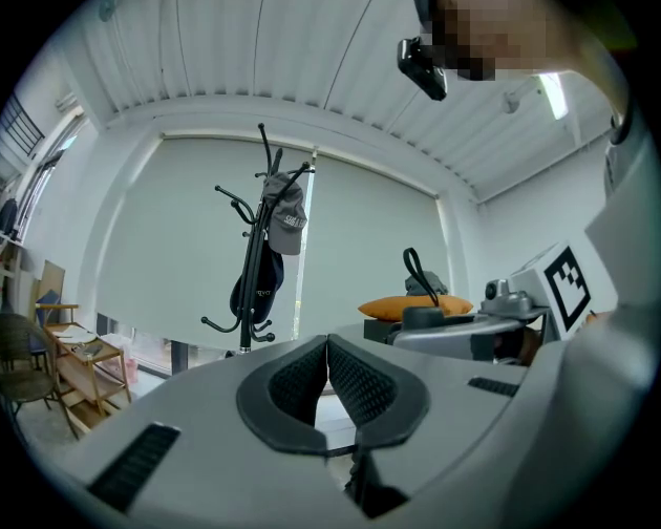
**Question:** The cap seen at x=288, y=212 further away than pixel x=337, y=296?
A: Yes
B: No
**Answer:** B

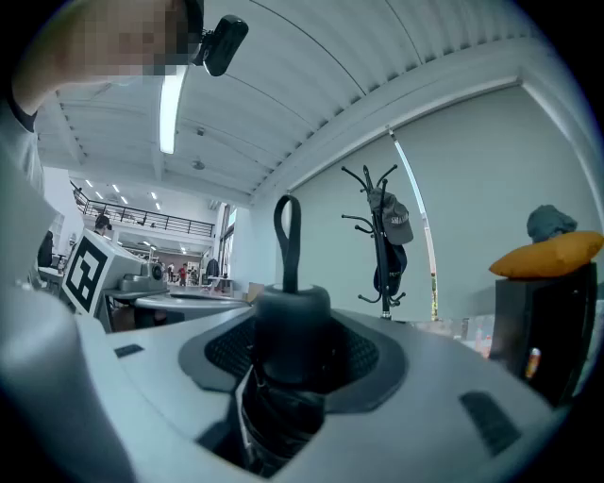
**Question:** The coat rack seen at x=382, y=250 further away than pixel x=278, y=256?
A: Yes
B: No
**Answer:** B

